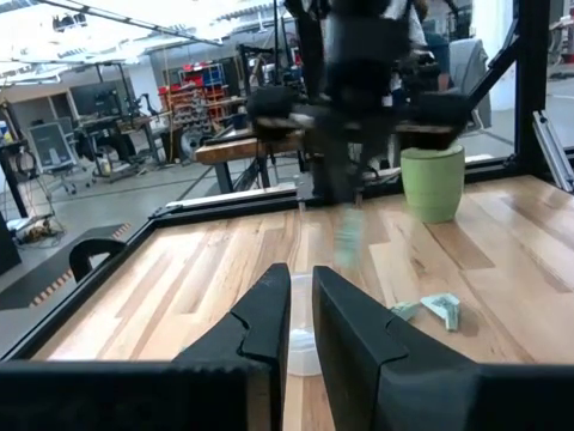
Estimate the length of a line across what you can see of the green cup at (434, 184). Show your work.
True size ≈ 8.3 cm
Opposite edges: (404, 187), (463, 182)
Apparent size = sqrt((463 - 404)^2 + (187 - 182)^2) = 59 px
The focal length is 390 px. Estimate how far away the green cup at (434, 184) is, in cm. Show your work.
Distance from the camera = focal length * true size / apparent size = 390 * 8.3 / 59 = 54.9 cm
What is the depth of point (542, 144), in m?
0.653
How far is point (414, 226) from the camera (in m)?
0.587
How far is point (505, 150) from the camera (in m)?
0.745
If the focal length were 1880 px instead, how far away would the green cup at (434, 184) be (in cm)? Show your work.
Distance from the camera = focal length * true size / apparent size = 1880 * 8.3 / 59 = 264.5 cm
